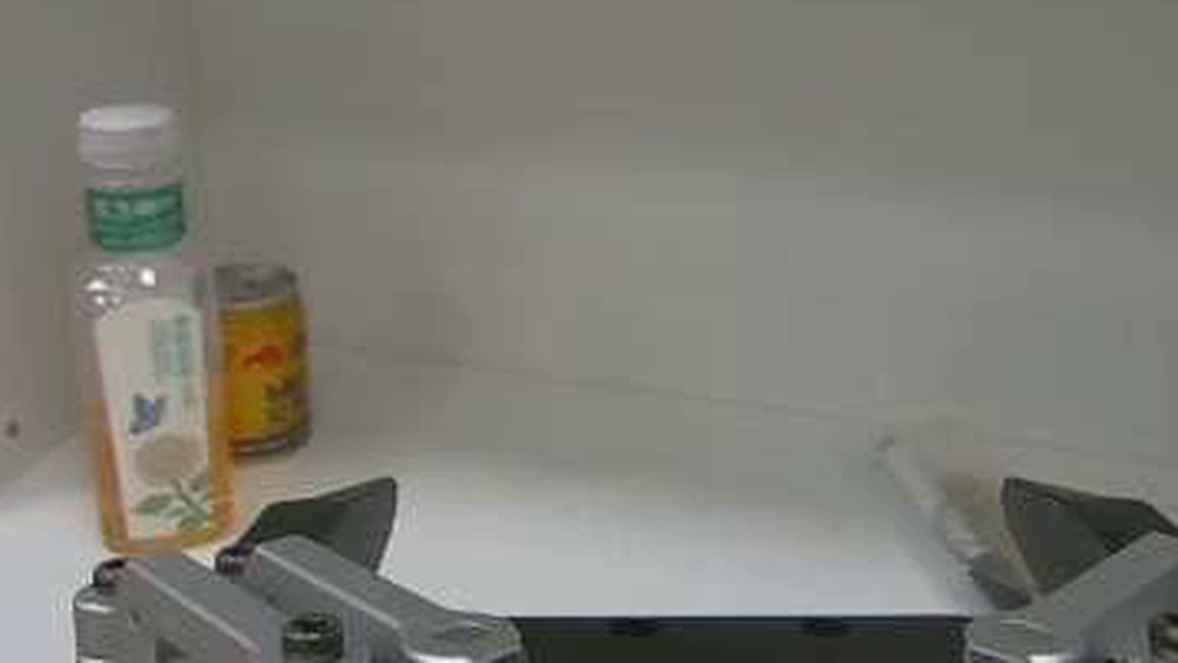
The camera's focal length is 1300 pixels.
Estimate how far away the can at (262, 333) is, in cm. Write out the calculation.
Real size ≈ 9.8 cm
Opposite edges: (257, 266), (273, 453)
Size in the image = √((273 − 257)² + (453 − 266)²) = 188 px
Distance from the camera = focal length × real size / size in the image = 1300 × 9.8 / 188 = 67.8 cm
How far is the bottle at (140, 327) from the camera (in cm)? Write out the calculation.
Real size ≈ 5.7 cm
Opposite edges: (76, 335), (214, 319)
Size in the image = √((214 − 76)² + (335 − 319)²) = 139 px
Distance from the camera = focal length × real size / size in the image = 1300 × 5.7 / 139 = 53.3 cm
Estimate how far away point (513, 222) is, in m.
0.760
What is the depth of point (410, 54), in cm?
74.4
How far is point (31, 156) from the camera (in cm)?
64.2
